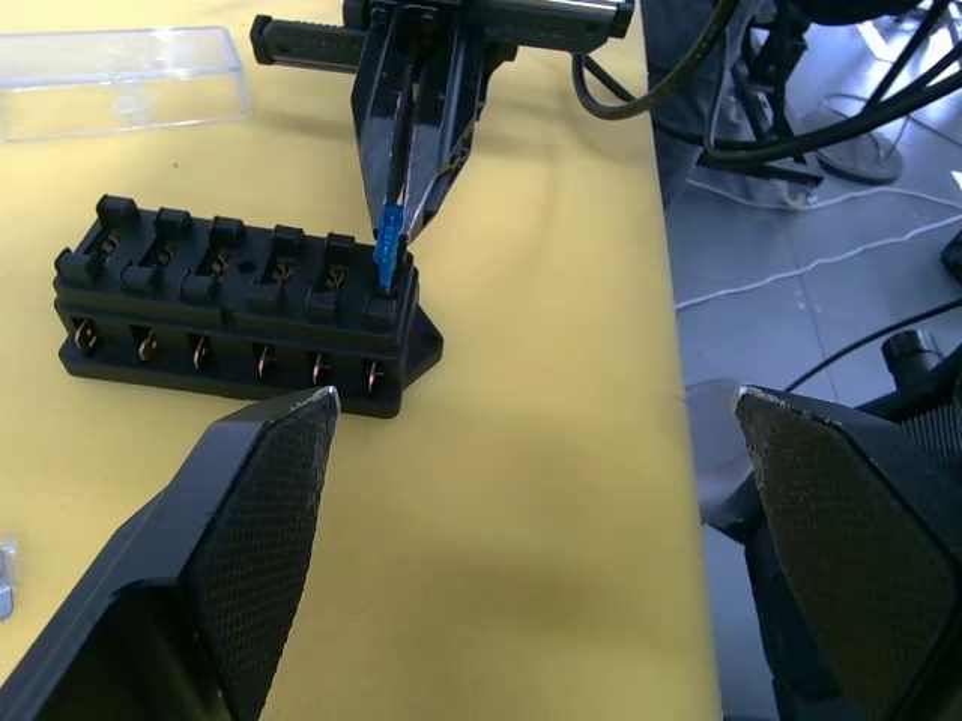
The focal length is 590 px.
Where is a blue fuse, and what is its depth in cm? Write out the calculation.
Position in the image: (388, 236)
Endpoints: (380, 286), (393, 204)
Size in the image = √((393 − 380)² + (286 − 204)²) = 83 px
Actual size ≈ 2.2 cm
Depth = focal length × actual size / size in the image = 590 × 2.2 / 83 = 15.6 cm
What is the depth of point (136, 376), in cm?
16.8
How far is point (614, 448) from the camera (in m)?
0.185
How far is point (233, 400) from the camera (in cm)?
17.8
